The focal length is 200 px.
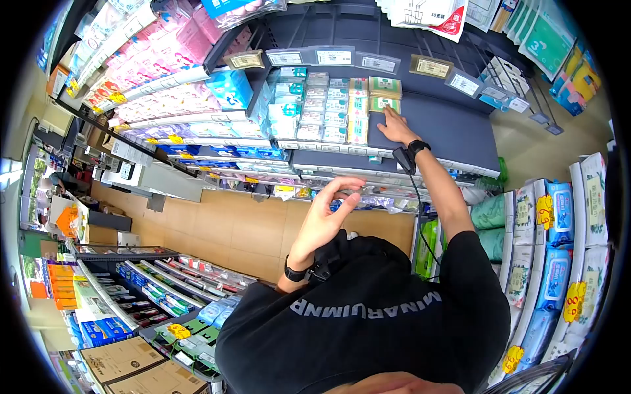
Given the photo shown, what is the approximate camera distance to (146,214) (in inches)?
79.47

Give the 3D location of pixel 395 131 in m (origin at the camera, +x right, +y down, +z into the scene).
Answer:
(0.241, -0.186, 0.530)

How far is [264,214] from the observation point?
1772 mm

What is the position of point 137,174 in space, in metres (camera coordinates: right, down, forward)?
(-1.320, -0.169, 1.112)

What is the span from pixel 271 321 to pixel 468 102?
1009 mm

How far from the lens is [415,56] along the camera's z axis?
0.255m

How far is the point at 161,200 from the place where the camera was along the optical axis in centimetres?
198.8

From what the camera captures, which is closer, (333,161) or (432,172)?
(432,172)

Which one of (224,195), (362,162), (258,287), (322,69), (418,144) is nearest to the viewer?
(258,287)

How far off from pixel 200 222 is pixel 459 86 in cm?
223.4

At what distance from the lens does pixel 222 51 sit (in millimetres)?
333

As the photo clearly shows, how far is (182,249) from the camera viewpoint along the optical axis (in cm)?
180.9

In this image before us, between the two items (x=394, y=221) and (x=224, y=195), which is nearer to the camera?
(x=394, y=221)

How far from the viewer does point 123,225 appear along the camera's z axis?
1966mm

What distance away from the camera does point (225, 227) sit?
6.070 feet

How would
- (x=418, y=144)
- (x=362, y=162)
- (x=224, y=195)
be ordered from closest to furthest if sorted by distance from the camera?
1. (x=418, y=144)
2. (x=362, y=162)
3. (x=224, y=195)

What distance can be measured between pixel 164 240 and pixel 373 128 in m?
2.478

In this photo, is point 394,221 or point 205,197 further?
point 205,197

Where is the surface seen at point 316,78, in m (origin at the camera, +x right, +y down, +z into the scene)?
(0.019, -0.438, 0.665)

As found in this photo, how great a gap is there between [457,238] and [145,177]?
2.700 meters

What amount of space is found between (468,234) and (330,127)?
0.517 metres

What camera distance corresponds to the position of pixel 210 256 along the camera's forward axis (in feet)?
5.735

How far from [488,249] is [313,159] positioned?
34.52 inches
